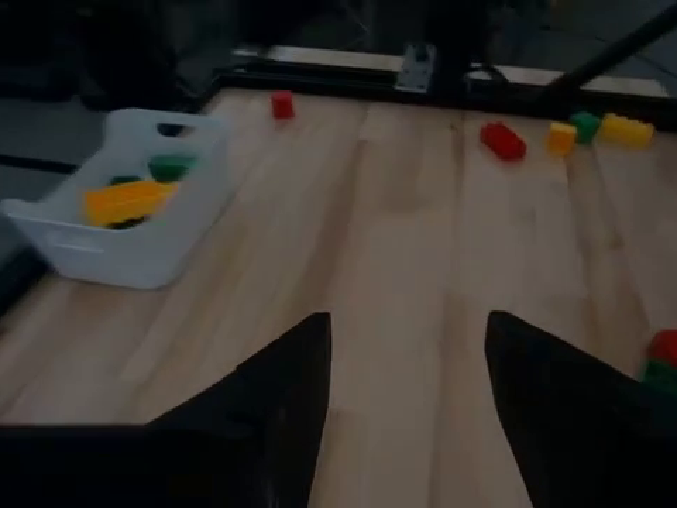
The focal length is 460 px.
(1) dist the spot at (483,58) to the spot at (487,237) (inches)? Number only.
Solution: 12.1
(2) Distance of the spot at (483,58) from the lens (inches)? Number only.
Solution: 25.2
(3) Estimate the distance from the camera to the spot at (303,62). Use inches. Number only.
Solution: 31.4
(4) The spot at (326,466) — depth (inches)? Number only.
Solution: 12.6
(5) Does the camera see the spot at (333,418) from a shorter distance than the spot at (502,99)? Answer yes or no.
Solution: Yes
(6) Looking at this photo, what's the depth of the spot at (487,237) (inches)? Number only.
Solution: 19.1
